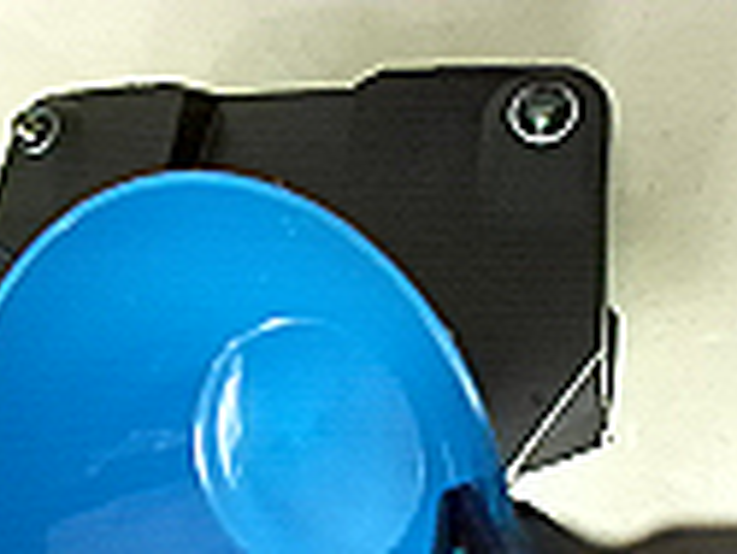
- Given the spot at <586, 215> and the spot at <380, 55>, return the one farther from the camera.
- The spot at <380, 55>
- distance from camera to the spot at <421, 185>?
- Roughly 44.5 cm
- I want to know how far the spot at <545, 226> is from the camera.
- Roughly 40.5 cm
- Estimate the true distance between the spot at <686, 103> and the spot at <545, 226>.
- Roughly 41.5 cm
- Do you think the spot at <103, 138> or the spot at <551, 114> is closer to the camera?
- The spot at <551, 114>
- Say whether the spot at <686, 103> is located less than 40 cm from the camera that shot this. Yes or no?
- No
